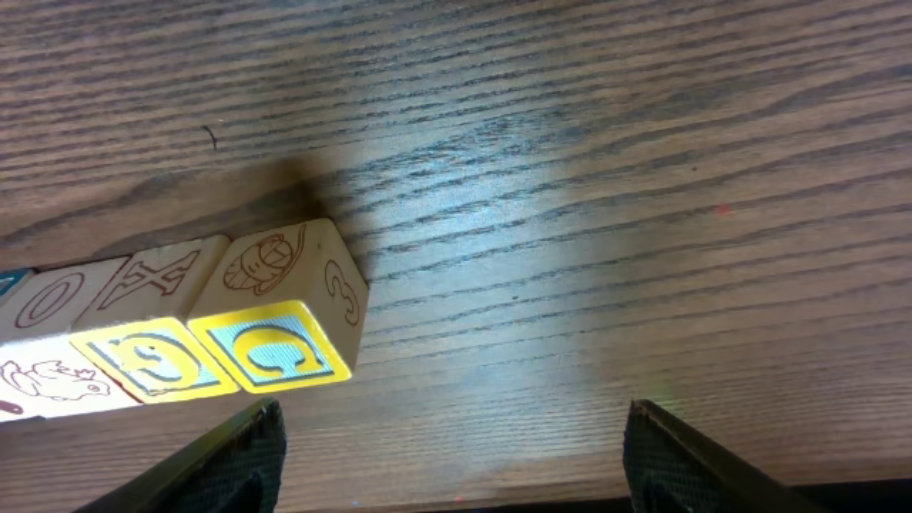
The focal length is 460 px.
Relative to the end effector, the yellow-framed block at (267, 341) falls on the left.
Moving straight along its axis, the tool tip reaches the level of the yellow-framed block at (267, 341) after 0.016 m.
